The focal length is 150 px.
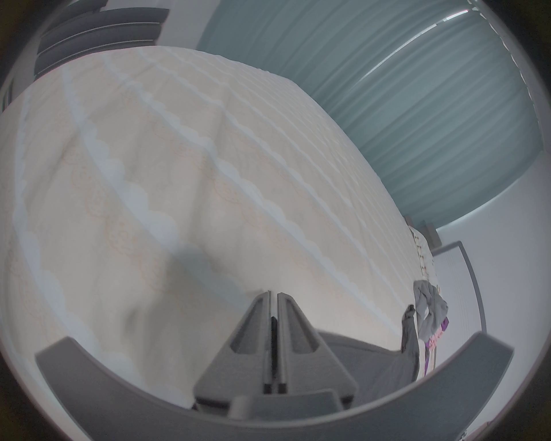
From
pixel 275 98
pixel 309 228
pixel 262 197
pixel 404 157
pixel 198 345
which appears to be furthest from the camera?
pixel 404 157

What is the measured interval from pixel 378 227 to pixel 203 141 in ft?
1.379

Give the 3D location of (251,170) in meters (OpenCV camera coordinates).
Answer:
(-0.023, -0.050, 0.144)

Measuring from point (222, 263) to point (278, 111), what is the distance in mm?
316

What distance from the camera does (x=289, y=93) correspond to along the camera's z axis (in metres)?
0.452

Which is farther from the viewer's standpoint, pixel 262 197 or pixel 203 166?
pixel 262 197

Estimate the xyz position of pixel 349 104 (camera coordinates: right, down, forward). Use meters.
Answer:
(0.613, -0.948, 0.939)

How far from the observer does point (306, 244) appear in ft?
0.484

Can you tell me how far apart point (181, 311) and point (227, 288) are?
0.101 ft

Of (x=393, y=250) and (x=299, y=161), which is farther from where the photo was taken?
(x=393, y=250)

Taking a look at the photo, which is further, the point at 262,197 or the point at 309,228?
the point at 309,228

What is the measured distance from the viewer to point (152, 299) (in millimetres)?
59

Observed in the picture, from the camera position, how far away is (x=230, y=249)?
0.326 feet

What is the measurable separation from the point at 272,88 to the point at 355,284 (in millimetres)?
535

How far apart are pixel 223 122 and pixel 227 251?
150mm

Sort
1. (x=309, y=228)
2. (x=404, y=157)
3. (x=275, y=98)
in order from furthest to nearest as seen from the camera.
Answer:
(x=404, y=157) > (x=275, y=98) > (x=309, y=228)

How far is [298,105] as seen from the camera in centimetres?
41.5

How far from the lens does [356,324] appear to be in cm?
14.4

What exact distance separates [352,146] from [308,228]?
2.666 ft

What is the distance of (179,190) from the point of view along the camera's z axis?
9.2 centimetres

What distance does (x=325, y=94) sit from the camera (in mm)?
961

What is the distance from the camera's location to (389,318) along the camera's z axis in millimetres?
199

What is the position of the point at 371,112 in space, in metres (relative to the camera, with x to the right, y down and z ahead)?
(0.794, -0.881, 0.906)
